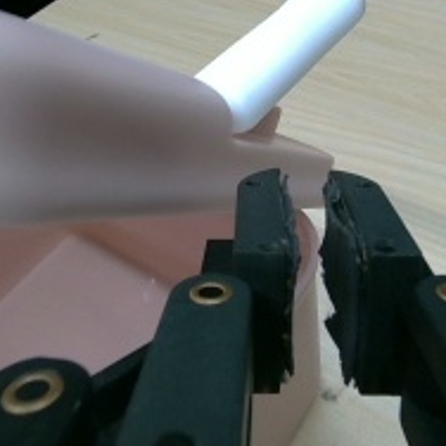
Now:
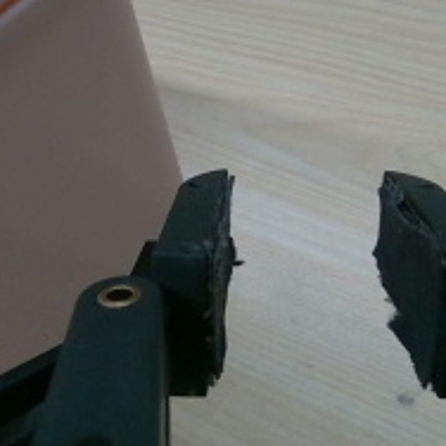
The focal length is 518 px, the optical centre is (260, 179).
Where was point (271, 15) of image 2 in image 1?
[385, 184]
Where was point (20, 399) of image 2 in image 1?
on the gripper
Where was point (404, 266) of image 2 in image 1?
on the gripper
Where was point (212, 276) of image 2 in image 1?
on the gripper
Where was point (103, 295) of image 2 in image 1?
on the gripper
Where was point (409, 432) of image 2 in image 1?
out of view
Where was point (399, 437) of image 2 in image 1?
out of view
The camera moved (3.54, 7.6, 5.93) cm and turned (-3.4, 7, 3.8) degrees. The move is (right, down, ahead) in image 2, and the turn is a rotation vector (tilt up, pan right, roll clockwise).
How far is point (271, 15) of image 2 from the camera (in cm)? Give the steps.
Same point in image 1: (385, 184)
Lens distortion: small
With the camera's turn undone = (385, 184) rotated by (3.4, -7, -3.8) degrees = (319, 147)
Shift in y = 147 - 15 = 132 px
Pixels from centre = 147 - 179 = -32 px
Depth = (focal length · move down - pixels from centre · move ahead) / shift = (518 · 7.6 - (-32) · 5.93) / 132 = (3936.8 - (-189.76)) / 132 = 4126.56 / 132 = 31.3 cm
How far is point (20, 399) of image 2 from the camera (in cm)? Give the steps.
Same point in image 1: it moves with the camera, so can't triangulate
Estimated depth ≈ 6.4 cm
